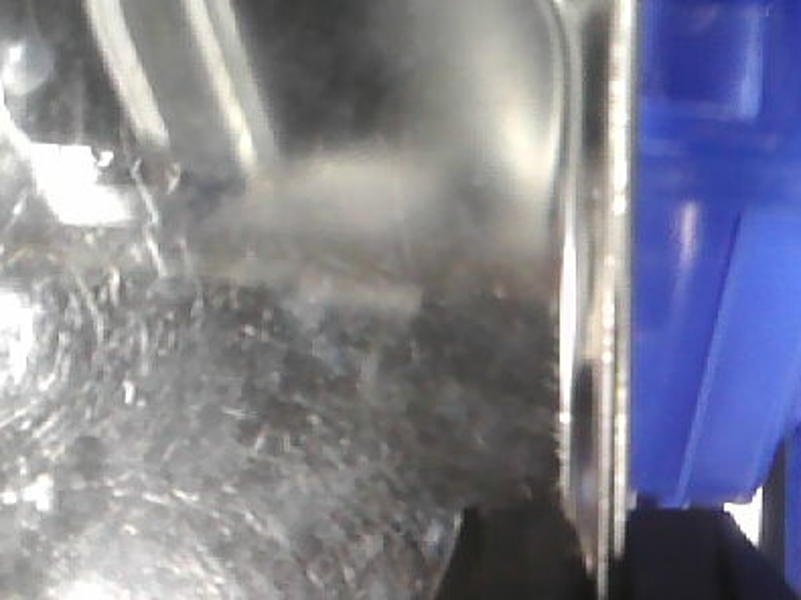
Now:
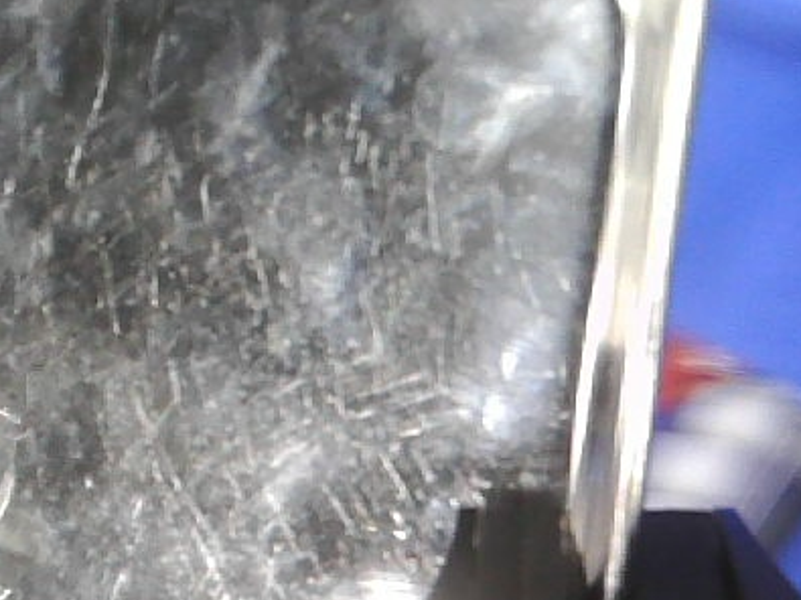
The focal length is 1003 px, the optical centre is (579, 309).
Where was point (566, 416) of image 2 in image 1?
[555, 422]
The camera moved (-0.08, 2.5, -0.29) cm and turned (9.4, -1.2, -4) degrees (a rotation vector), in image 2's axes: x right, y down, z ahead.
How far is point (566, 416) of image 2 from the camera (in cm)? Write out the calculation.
Same point in image 1: (555, 422)
Lens distortion: small
Corrected for the turn = (555, 422) rotated by (-9.4, 1.2, 4) degrees = (562, 592)
Shift in y = 592 − 416 = 176 px
Pixels from centre = 592 − 309 = 283 px
Depth = (focal length × move down − pixels from centre × move ahead) ÷ shift = (1003 × 2.5 − 283 × (-0.29)) ÷ 176 = (2507.5 − (-82.07)) ÷ 176 = 2589.57 ÷ 176 = 14.7 cm
